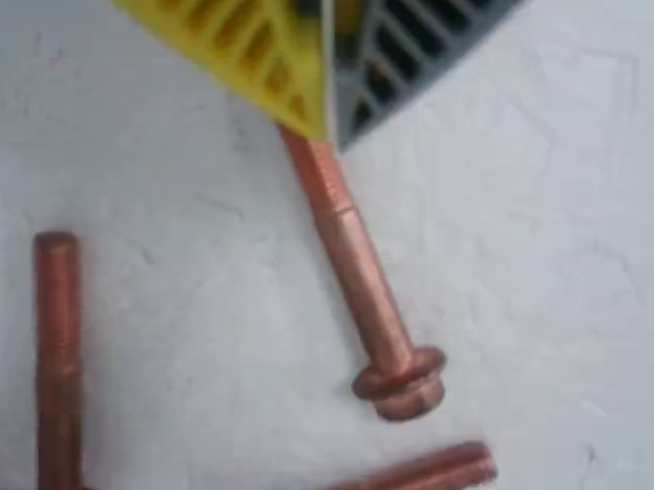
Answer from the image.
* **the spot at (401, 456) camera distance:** 15.7 cm
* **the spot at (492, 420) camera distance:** 15.7 cm
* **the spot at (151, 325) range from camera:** 15.0 cm
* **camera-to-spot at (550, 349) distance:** 15.5 cm
